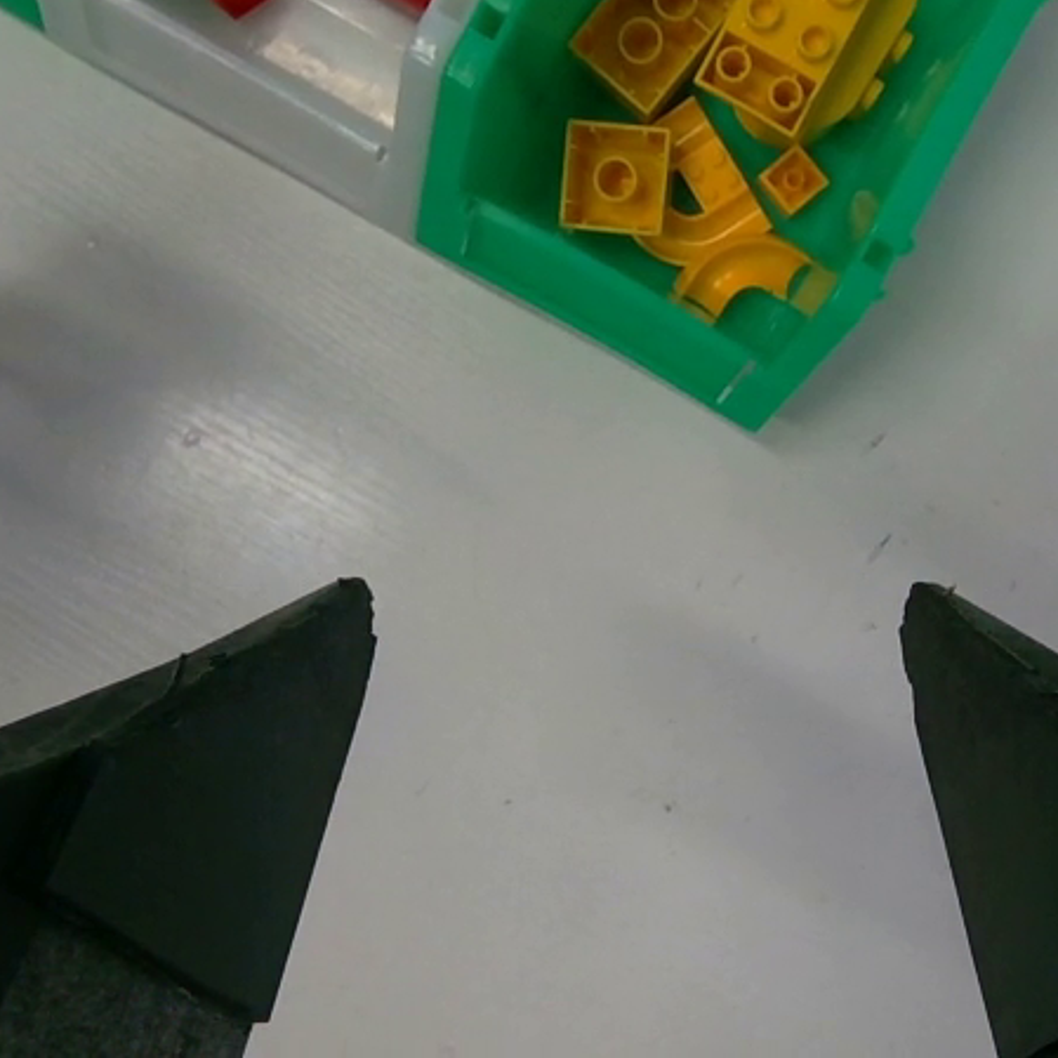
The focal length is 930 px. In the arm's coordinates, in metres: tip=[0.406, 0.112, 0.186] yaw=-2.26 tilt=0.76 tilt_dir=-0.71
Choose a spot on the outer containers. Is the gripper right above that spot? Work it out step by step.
Outer containers: at (602, 281)
Where the gripper would land: (648, 481)
Offset right in the image ≈ -0.013 m
Offset up in the image ≈ 0.063 m
Image right, in the arm's axes = (cos(yaw), sin(yaw)) = (cos(-2.26), sin(-2.26)) = (-0.636, -0.772)
Image up, in the arm's axes = (-sin(yaw), cos(yaw)) = (0.772, -0.636)
Move = offset right · image right + offset up · image up = -0.013 · (-0.636, -0.772) + 0.063 · (0.772, -0.636) = (0.057, -0.030) m
Target = tip + move = (0.406, 0.112) + (0.057, -0.030) = (0.463, 0.082) m
Length of the move = √(0.057² + (-0.030)²) = 0.064 m
Lined up (within 0.02 m)? 0.064 ≥ 0.02, so no
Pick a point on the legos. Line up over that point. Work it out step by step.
Legos: at (719, 45)
Where the gripper would land: (648, 481)
Offset right in the image ≈ 0.020 m
Offset up in the image ≈ 0.125 m
Image right, in the arm's axes = (cos(yaw), sin(yaw)) = (cos(-2.26), sin(-2.26)) = (-0.636, -0.772)
Image up, in the arm's axes = (-sin(yaw), cos(yaw)) = (0.772, -0.636)
Move = offset right · image right + offset up · image up = 0.020 · (-0.636, -0.772) + 0.125 · (0.772, -0.636) = (0.084, -0.095) m
Target = tip + move = (0.406, 0.112) + (0.084, -0.095) = (0.490, 0.017) m
Length of the move = √(0.084² + (-0.095)²) = 0.127 m
Lined up to begin with (within 0.02 m)? 0.127 ≥ 0.02, so no
